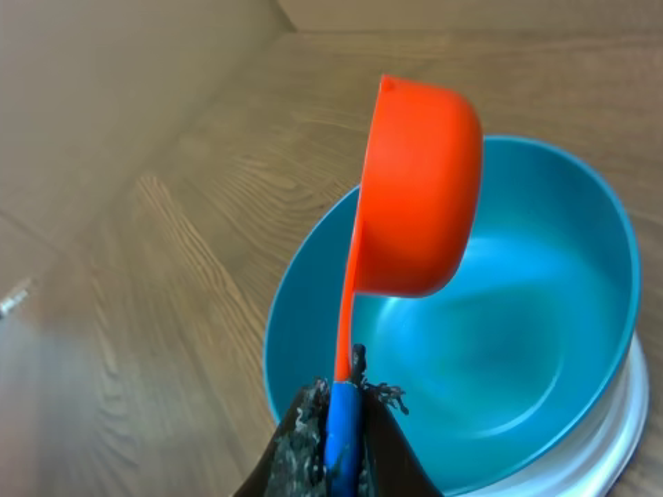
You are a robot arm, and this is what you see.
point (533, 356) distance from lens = 20.5 cm
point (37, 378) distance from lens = 60.9 cm
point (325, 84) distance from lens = 63.8 cm
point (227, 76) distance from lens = 88.6 cm
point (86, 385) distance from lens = 52.4 cm
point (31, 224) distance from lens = 83.5 cm
